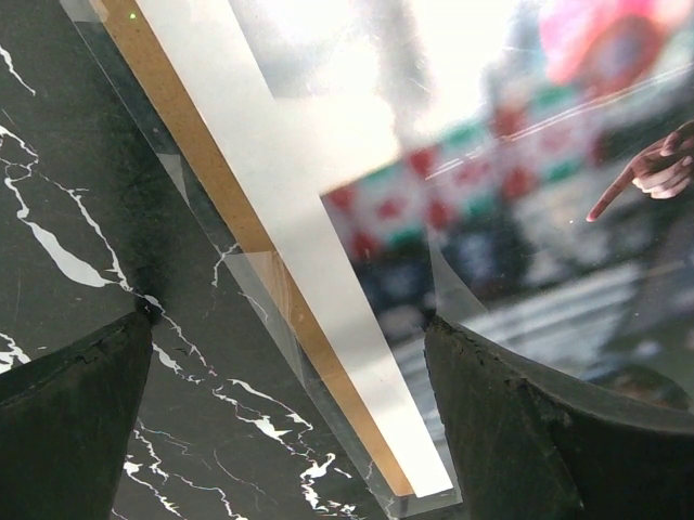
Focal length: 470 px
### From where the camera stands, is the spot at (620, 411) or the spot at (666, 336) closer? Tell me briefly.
The spot at (620, 411).

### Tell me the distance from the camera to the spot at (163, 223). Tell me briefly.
Estimated at 0.123 metres.

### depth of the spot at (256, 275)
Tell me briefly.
Estimated at 0.136 metres.

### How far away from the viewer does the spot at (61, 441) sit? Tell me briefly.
Roughly 0.085 metres from the viewpoint.

